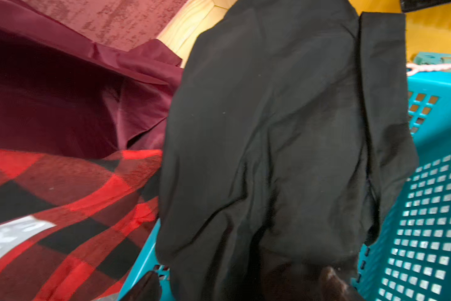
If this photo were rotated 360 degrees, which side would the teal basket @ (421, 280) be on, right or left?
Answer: Right.
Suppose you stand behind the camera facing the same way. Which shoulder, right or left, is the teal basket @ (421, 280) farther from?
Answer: Left.
